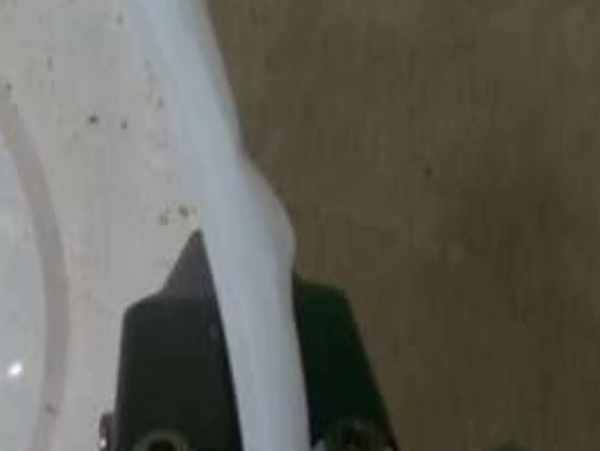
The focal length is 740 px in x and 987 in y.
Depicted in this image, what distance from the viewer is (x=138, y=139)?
0.154 m

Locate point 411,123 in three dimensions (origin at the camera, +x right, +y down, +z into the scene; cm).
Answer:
(10.7, -7.6, 76.6)

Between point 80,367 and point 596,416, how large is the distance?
69.6cm

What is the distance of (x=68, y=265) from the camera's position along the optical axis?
162 mm

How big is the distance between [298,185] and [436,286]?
158 mm

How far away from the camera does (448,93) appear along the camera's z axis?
0.755 metres

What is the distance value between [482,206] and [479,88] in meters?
0.086

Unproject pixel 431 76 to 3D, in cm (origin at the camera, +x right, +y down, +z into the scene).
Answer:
(12.4, -10.9, 75.6)

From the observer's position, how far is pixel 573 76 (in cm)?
73.1

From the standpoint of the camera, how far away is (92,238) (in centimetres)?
16.1

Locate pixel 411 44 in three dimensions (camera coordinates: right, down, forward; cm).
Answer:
(10.6, -13.3, 75.5)

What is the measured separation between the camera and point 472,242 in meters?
0.771

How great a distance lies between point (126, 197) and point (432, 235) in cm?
64.2

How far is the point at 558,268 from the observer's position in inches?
29.82

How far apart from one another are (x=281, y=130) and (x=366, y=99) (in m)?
0.091

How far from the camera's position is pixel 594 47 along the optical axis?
72.3 cm

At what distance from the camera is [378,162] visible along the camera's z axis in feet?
2.556
